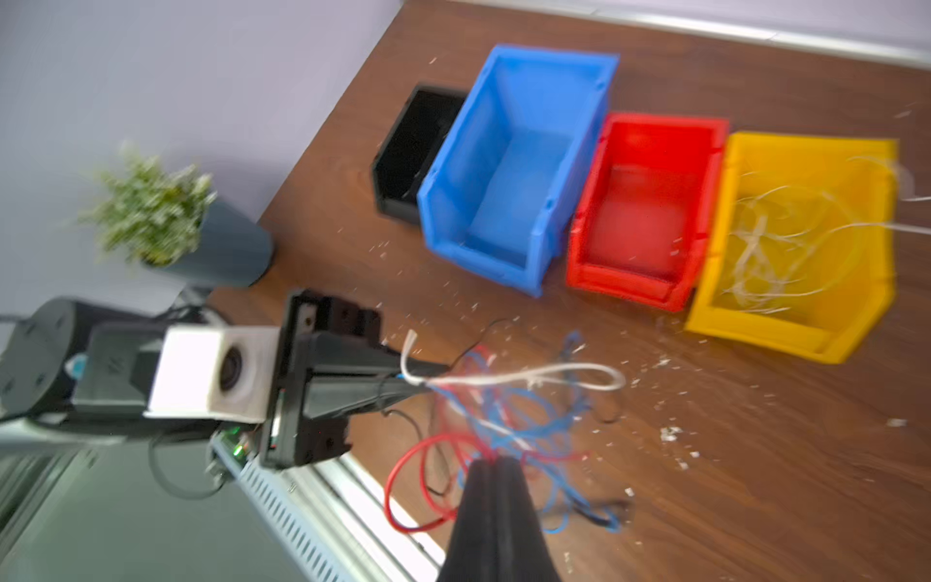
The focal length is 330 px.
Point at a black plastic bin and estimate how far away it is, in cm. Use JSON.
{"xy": [415, 138], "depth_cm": 51.3}
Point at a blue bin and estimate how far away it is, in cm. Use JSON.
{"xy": [499, 195], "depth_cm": 47.5}
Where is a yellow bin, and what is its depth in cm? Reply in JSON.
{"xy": [796, 287], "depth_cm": 33.6}
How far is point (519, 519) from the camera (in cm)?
7.0
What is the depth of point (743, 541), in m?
0.29
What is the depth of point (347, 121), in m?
0.62
